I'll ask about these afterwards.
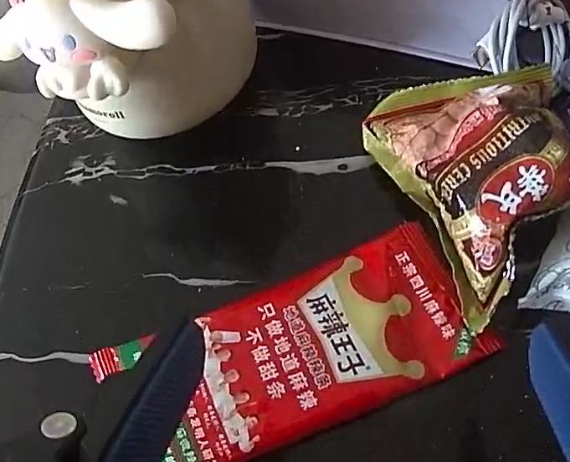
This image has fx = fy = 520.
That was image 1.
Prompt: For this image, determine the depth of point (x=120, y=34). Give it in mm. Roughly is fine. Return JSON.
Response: {"result_mm": 176}

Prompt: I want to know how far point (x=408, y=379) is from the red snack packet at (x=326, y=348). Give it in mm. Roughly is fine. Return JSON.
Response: {"result_mm": 32}

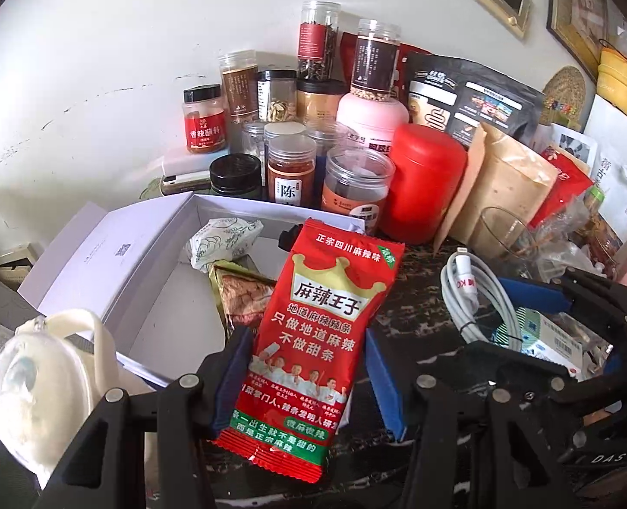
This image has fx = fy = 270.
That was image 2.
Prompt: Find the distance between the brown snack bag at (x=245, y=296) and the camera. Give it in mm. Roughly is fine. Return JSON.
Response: {"result_mm": 251}

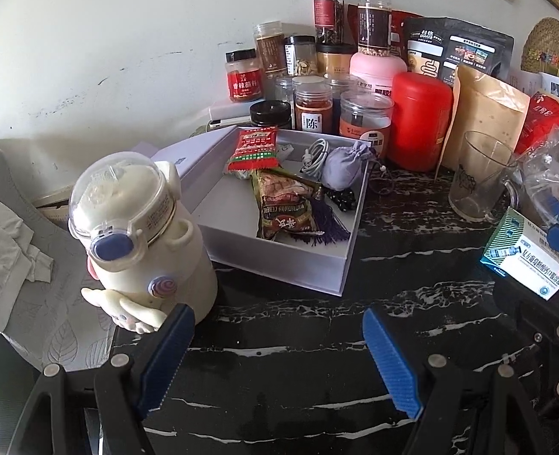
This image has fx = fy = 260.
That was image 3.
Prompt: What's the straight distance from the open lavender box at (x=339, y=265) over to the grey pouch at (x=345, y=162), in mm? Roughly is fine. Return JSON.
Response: {"result_mm": 162}

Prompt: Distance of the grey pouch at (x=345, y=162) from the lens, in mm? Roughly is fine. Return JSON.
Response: {"result_mm": 347}

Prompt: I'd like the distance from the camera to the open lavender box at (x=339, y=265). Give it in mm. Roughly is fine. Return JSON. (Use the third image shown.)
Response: {"result_mm": 251}

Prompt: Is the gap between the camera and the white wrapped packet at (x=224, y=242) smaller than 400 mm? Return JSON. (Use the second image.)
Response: {"result": true}

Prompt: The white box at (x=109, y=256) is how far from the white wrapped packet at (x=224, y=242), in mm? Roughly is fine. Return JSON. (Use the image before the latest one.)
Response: {"result_mm": 176}

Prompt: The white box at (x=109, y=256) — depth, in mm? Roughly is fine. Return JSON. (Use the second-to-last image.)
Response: {"result_mm": 280}

